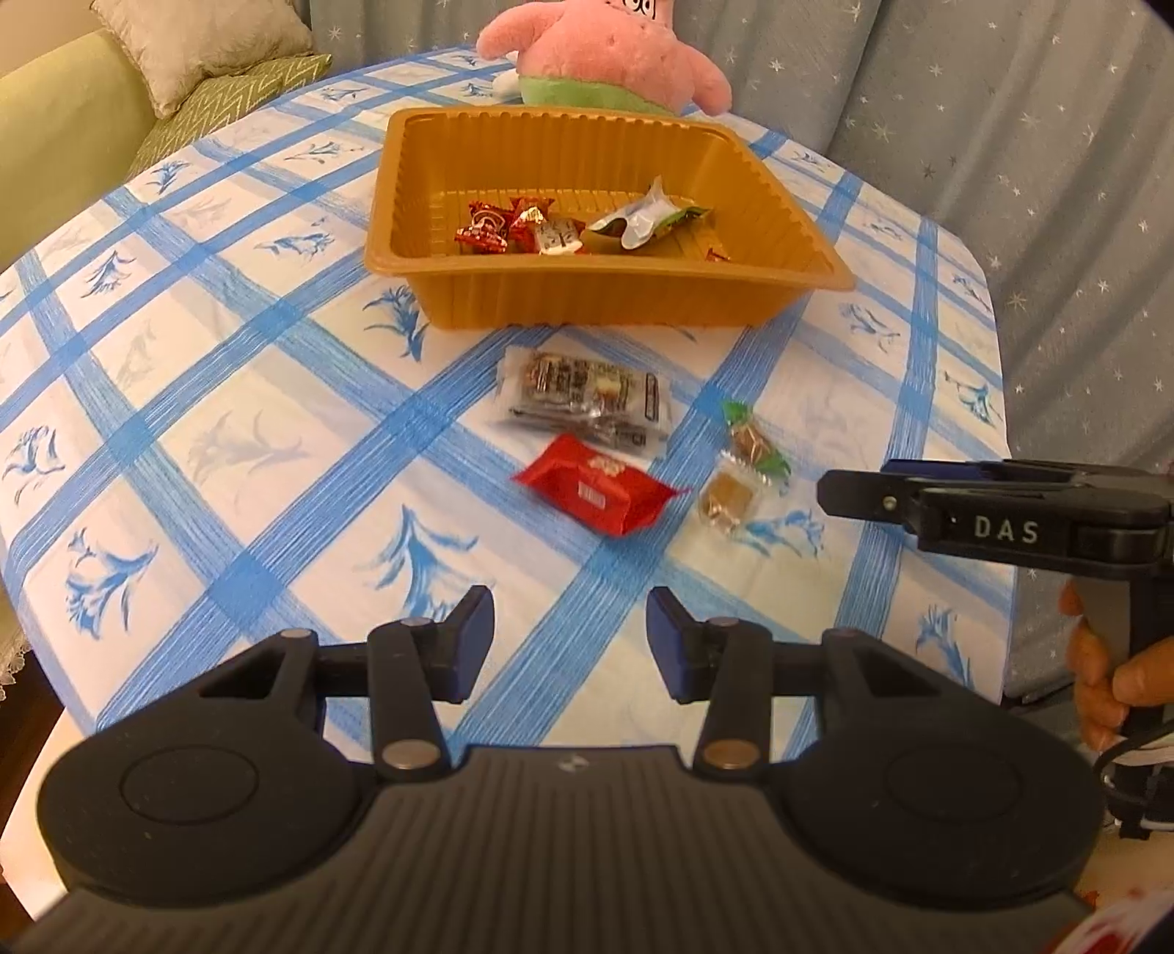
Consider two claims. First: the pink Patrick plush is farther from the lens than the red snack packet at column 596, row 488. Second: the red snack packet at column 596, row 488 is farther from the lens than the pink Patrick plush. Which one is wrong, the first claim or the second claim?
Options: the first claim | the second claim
the second claim
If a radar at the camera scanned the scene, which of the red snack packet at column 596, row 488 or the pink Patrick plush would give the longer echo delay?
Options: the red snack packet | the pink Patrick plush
the pink Patrick plush
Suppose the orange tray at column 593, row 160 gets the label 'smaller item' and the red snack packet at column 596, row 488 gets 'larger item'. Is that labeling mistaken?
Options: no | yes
yes
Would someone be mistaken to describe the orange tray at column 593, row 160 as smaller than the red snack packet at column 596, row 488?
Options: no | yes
yes
